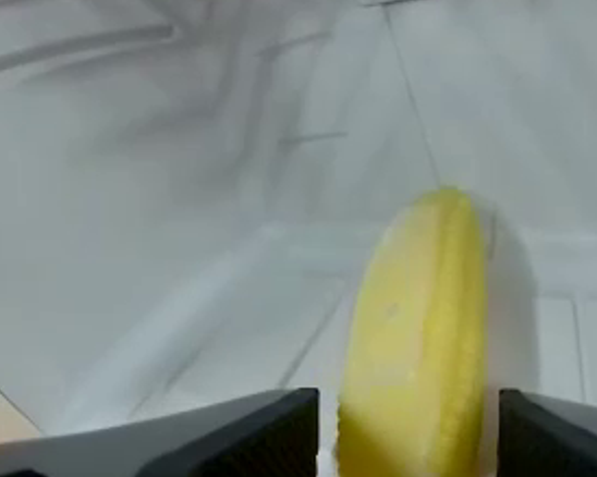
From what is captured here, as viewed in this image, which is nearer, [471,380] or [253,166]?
[471,380]

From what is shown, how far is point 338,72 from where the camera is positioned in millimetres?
179

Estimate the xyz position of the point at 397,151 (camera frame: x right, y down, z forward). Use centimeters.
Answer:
(5.6, -5.2, 18.4)

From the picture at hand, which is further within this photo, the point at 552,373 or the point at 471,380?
the point at 552,373

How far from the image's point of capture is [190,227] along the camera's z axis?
0.23m

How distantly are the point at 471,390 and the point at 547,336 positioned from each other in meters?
0.08

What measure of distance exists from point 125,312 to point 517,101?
0.24 metres

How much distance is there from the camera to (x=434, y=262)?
0.343 feet

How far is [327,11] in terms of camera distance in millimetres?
163

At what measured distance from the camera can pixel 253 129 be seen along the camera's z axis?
0.762ft

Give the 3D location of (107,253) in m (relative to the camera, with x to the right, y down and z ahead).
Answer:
(-0.110, 0.009, 0.191)

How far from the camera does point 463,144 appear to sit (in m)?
0.16

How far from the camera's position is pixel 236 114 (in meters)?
0.23

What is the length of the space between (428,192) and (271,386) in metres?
0.14

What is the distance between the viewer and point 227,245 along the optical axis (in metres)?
0.26

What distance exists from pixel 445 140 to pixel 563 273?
0.332 feet

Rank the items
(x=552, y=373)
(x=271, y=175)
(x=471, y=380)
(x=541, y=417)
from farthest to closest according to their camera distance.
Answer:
(x=271, y=175)
(x=552, y=373)
(x=471, y=380)
(x=541, y=417)

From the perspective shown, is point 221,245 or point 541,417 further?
point 221,245

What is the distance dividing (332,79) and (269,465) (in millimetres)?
185

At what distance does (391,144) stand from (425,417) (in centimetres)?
15.2

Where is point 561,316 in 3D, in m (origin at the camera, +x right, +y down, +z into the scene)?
(0.125, 0.041, 0.124)

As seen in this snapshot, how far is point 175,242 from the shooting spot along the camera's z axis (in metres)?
0.23

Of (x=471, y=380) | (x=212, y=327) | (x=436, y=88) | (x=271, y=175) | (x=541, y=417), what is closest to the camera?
(x=541, y=417)
